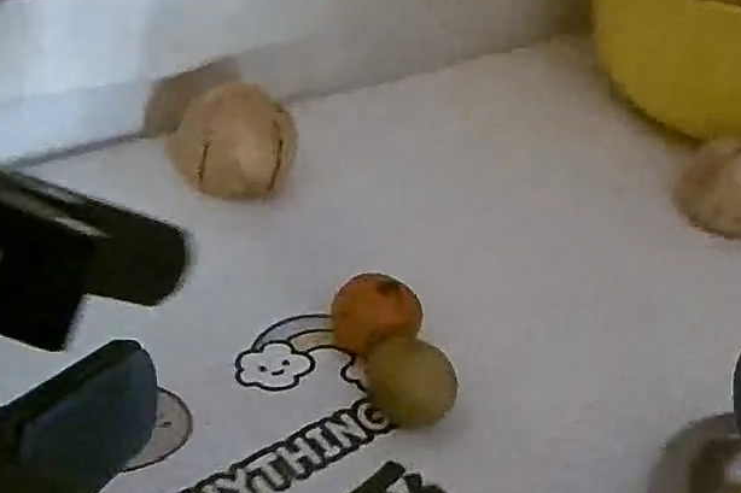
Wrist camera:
viewer distance to the small yellow-green fruit located at (410, 381)	261 mm
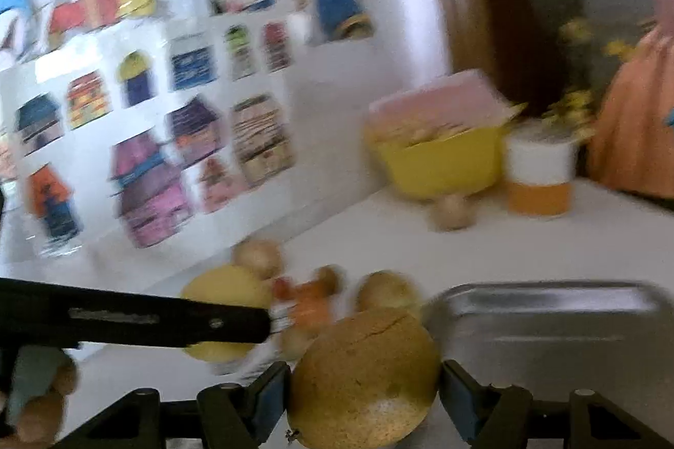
viewer distance to the metal tray	253 mm
